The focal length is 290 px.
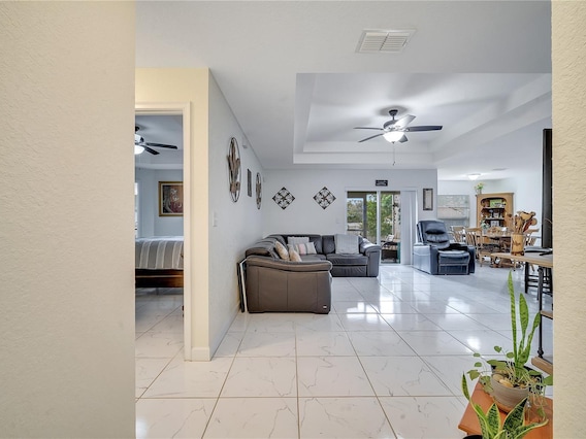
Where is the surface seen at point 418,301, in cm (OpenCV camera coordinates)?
(185, 121, 421)

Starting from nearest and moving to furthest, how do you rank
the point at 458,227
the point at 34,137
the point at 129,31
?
1. the point at 34,137
2. the point at 129,31
3. the point at 458,227

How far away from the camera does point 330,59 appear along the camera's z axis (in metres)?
2.26

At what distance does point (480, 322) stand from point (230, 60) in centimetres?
383

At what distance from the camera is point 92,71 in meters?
0.91

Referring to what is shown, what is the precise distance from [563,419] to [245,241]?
4.05 metres

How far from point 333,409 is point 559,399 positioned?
56.6 inches

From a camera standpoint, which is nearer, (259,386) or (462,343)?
(259,386)

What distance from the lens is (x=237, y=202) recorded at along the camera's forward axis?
3.78m

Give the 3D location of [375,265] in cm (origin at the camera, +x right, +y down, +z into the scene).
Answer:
(173, 96, 600)

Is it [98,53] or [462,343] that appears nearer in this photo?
[98,53]

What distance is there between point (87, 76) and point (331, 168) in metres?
6.73

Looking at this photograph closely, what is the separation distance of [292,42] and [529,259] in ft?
7.84

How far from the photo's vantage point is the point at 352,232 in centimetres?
768

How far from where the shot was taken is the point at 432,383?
2.07 meters

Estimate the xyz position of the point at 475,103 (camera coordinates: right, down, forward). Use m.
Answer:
(2.73, -1.74, 4.26)

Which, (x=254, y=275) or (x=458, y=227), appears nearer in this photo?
(x=254, y=275)

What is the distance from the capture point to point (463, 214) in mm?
10530

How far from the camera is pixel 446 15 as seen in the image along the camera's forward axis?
1779 millimetres

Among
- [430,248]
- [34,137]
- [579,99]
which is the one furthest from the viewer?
[430,248]

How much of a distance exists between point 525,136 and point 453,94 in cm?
188

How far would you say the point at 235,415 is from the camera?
69.3 inches

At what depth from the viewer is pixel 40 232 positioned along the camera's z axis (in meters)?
0.72
